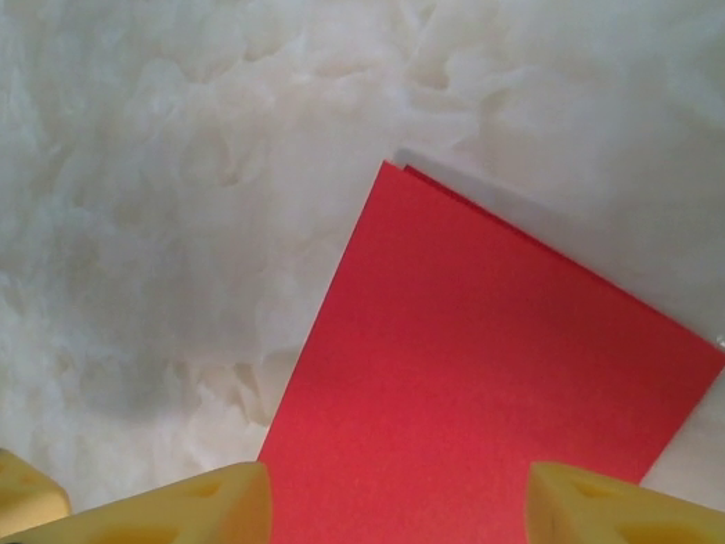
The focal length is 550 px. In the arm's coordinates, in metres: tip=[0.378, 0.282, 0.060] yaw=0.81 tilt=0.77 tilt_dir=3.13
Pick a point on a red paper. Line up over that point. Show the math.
Red paper: pixel (468, 356)
Where the gripper would land: (510, 438)
Gap right in the image ≈ -0.011 m
Gap up in the image ≈ 0.020 m
Image right, in the arm's axes = (cos(yaw), sin(yaw)) = (cos(0.81), sin(0.81)) = (0.689, 0.724)
Image up, in the arm's axes = (-sin(yaw), cos(yaw)) = (-0.724, 0.689)
Move = gap right × image right + gap up × image up = -0.011 × (0.689, 0.724) + 0.020 × (-0.724, 0.689) = (-0.022, 0.006) m
New position = tip + move = (0.378, 0.282) + (-0.022, 0.006) = (0.356, 0.288) m
Length of the move = √((-0.022)² + 0.006²) = 0.023 m
Lined up before the move (within 0.02 m)? 0.023 ≥ 0.02, so no
